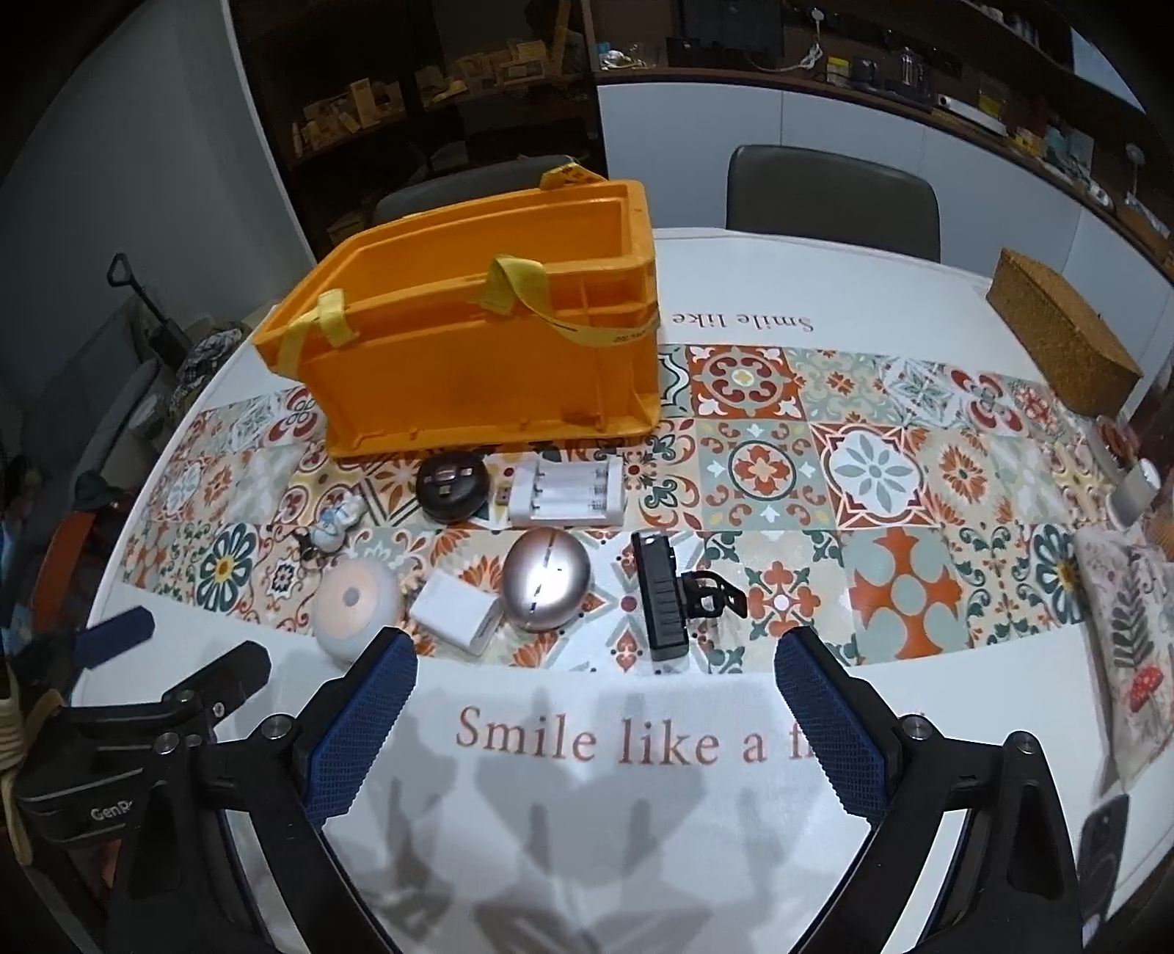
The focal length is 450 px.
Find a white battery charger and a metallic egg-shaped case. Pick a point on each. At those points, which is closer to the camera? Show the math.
White battery charger: pixel (569, 494), depth ≈ 30.7 cm
Metallic egg-shaped case: pixel (547, 578), depth ≈ 24.7 cm
Comparison: 24.7 < 30.7
Answer: metallic egg-shaped case
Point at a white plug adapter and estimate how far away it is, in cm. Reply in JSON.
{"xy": [457, 611], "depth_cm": 24.8}
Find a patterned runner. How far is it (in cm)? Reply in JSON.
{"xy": [881, 470], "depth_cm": 29.4}
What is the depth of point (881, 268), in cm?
47.9
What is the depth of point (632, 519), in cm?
29.7
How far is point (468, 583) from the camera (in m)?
0.284
